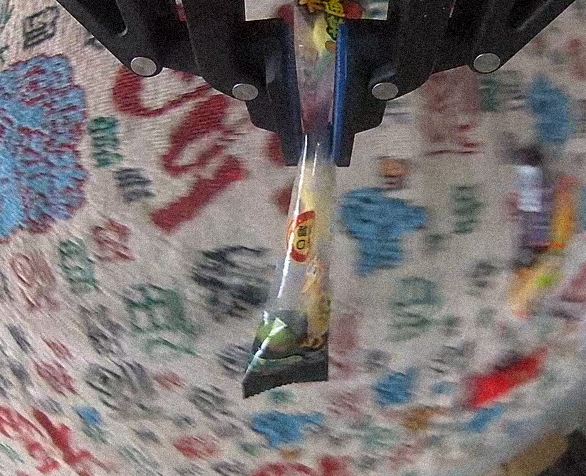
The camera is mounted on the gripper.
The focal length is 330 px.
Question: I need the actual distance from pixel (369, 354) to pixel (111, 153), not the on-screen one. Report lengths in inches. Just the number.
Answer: 8.4

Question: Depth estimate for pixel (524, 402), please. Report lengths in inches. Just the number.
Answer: 13.5

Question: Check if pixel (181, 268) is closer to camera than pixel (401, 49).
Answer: no

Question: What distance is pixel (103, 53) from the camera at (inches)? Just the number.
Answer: 5.0

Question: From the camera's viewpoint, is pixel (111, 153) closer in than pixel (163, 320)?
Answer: yes

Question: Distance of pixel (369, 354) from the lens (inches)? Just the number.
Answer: 9.0

